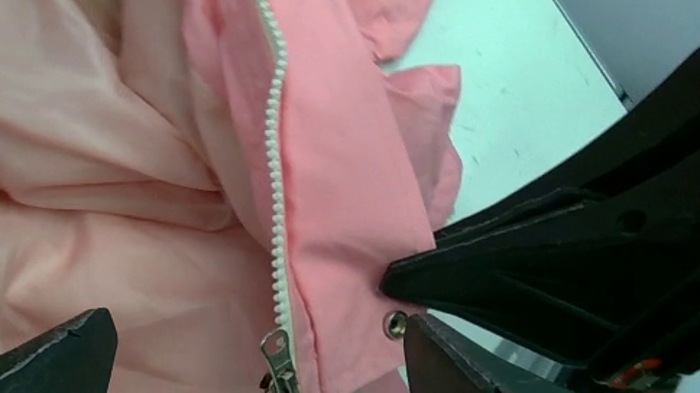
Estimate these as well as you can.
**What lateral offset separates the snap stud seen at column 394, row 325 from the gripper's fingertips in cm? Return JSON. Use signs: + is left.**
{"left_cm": -4.9}

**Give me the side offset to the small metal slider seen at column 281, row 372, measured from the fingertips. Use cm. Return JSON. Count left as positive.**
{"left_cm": -0.7}

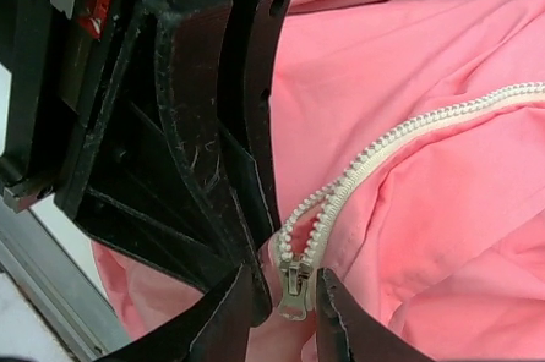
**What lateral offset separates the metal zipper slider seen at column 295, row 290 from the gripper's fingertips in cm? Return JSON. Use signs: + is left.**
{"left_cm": -0.4}

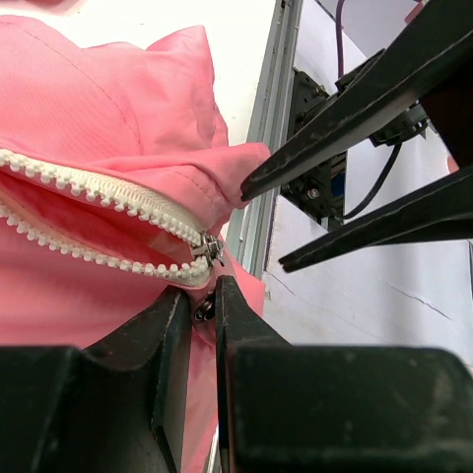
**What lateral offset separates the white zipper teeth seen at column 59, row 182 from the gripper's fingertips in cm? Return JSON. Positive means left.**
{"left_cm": 3.3}

